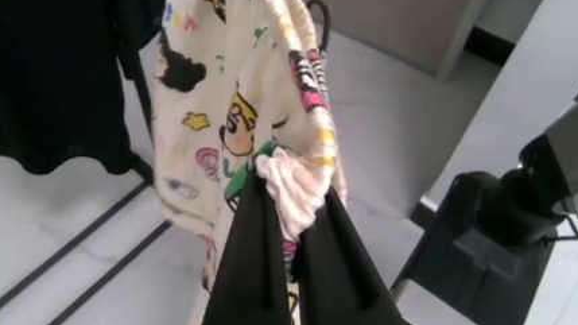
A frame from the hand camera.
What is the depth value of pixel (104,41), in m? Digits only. 0.58
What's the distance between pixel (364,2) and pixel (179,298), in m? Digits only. 1.16
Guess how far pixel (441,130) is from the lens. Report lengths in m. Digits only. 1.42
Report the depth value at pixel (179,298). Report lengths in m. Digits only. 1.01
